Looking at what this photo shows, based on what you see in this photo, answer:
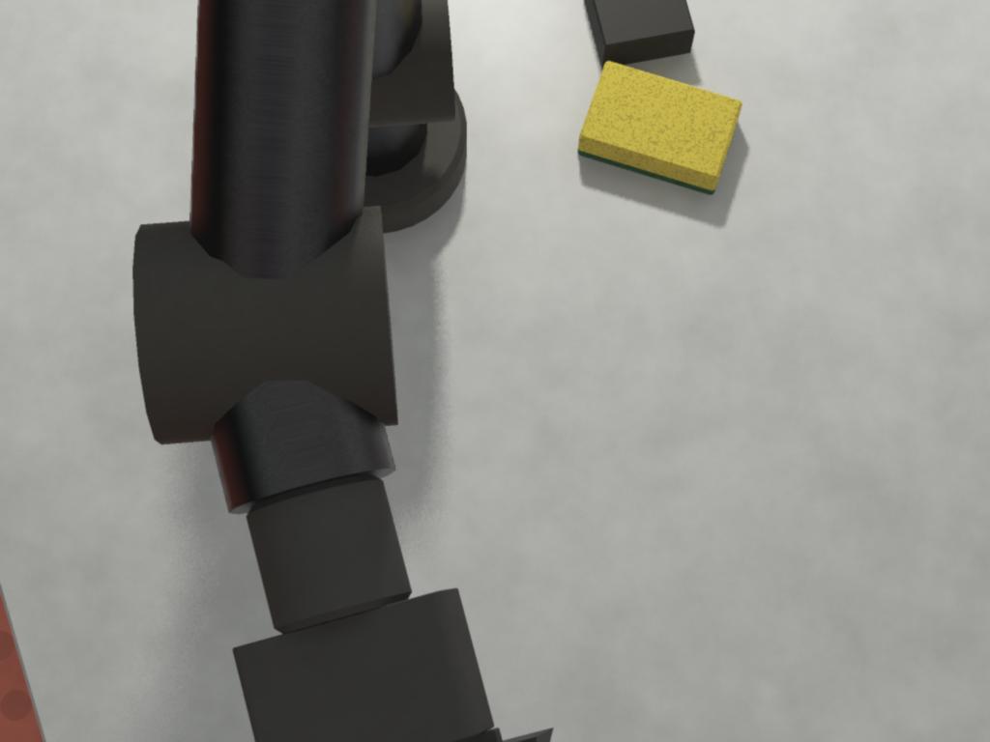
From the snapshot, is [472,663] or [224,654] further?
[224,654]

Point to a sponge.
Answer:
(658, 128)

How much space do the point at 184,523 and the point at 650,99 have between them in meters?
0.39

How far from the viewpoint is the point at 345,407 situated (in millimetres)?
738

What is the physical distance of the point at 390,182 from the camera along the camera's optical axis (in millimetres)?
1155

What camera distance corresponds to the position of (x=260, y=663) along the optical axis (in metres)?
0.74

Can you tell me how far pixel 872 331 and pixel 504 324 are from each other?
0.23 metres

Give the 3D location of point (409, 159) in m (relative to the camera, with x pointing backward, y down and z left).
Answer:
(-1.157, -0.129, 0.052)

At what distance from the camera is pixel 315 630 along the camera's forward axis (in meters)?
0.74

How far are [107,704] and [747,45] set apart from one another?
1.895ft

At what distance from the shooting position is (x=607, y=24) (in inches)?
47.28

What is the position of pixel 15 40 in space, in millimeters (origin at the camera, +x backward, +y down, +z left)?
(-1225, -215, 310)

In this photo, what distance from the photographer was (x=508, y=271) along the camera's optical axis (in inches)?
46.18

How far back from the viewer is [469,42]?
4.033ft

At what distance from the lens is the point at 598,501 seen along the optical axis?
1122 mm

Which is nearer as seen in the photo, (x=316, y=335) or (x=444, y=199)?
(x=316, y=335)

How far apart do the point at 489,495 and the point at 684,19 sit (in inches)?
13.06

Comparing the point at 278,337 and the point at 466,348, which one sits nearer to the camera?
the point at 278,337
